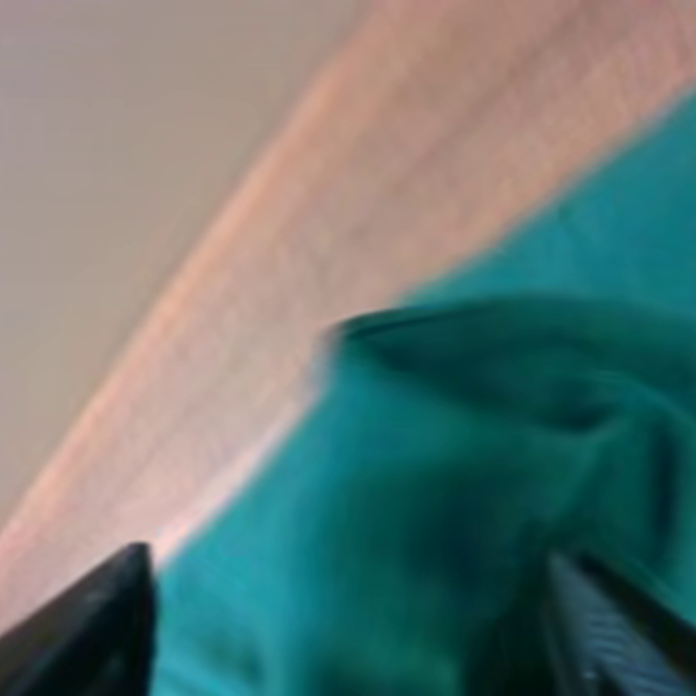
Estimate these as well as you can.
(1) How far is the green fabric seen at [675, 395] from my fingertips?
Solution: Roughly 10.5cm.
